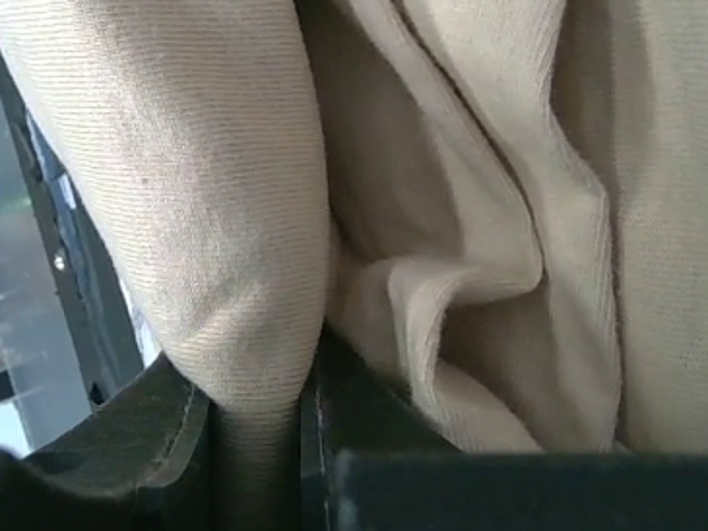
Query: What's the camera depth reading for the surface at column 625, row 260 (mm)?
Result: 99 mm
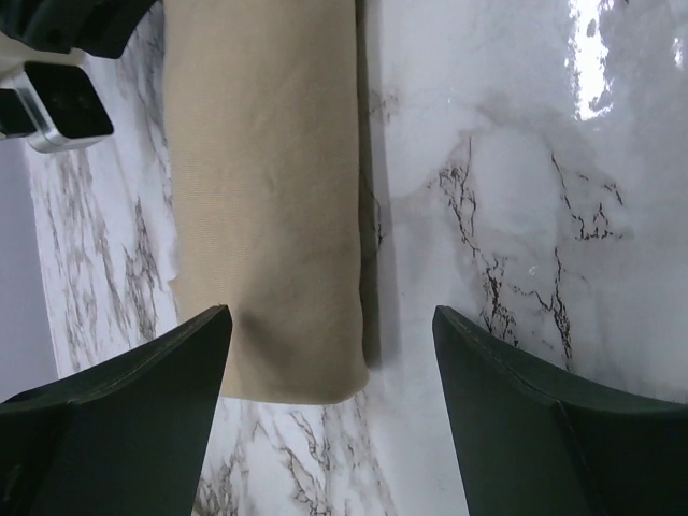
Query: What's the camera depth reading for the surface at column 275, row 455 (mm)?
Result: 245 mm
